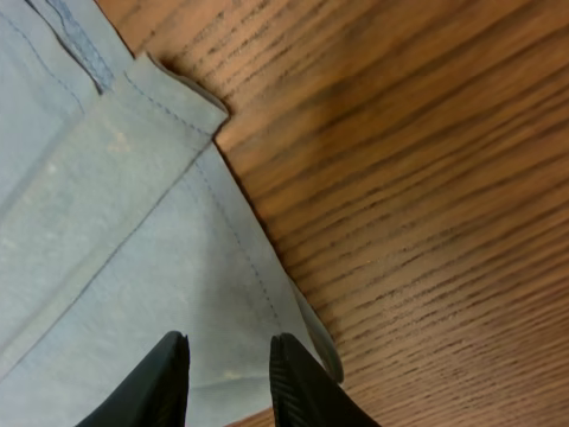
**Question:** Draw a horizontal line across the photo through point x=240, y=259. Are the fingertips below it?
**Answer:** Yes.

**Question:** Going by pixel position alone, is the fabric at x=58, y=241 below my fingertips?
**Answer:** No.

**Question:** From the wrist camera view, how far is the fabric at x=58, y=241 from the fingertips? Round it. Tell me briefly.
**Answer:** Something like 0.09 metres.

